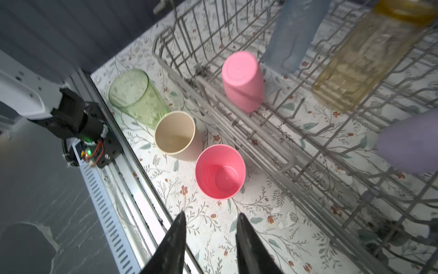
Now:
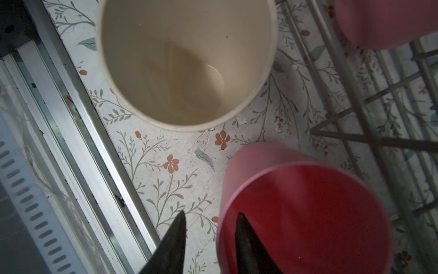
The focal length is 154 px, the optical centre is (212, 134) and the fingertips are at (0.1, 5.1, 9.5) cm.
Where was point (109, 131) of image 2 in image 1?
[153, 182]
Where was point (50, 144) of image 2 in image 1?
[126, 198]
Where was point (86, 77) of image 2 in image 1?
[142, 161]
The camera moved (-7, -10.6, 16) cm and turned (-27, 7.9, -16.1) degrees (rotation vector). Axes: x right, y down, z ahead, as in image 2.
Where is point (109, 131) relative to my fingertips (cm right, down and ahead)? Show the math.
Match in image 1: (153, 182)
Lens distortion: small, but non-square pixels can throw off triangulation
Estimated depth ≈ 17.5 cm
Right of the camera = (x - centre x) · depth / focal length = (109 - 212) · 17.5 / 154 = -11.7 cm
Down from the camera = (y - centre y) · depth / focal length = (131 - 134) · 17.5 / 154 = -0.3 cm
Offset = (right, down, depth) - fingertips = (-11.7, -0.3, 17.5) - (0.1, 5.1, 9.5) = (-11.8, -5.4, 8.0) cm
If I closed now, would that point be between the fingertips? no
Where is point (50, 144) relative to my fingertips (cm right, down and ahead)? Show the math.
Match in image 1: (126, 198)
Lens distortion: small, but non-square pixels can throw off triangulation
Estimated depth ≈ 17.6 cm
Right of the camera = (x - centre x) · depth / focal length = (50 - 212) · 17.6 / 154 = -18.5 cm
Down from the camera = (y - centre y) · depth / focal length = (144 - 134) · 17.6 / 154 = 1.1 cm
Offset = (right, down, depth) - fingertips = (-18.5, 1.1, 17.6) - (0.1, 5.1, 9.5) = (-18.6, -4.0, 8.1) cm
If I closed now, would that point be between the fingertips? no
